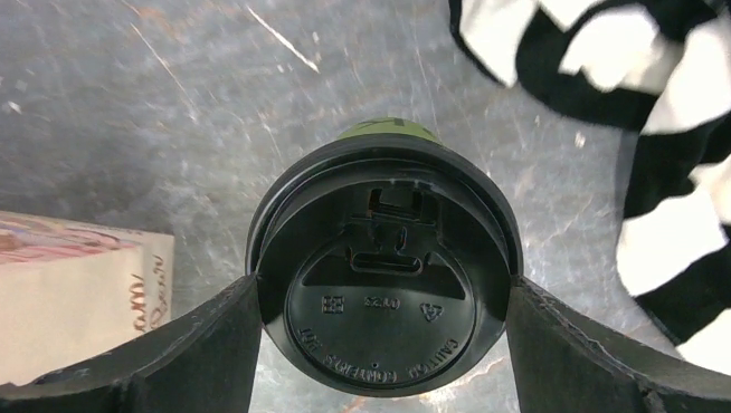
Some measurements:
How far does the spot at (x=95, y=105) sit from the spot at (x=97, y=280)?
a: 16.2 centimetres
b: 23.7 centimetres
Answer: a
distance camera the spot at (x=97, y=280)
a: 16.6 centimetres
b: 52.6 centimetres
c: 29.6 centimetres
Answer: c
depth from camera for the spot at (x=352, y=348)
a: 3.4 centimetres
b: 14.6 centimetres
c: 7.1 centimetres
Answer: b
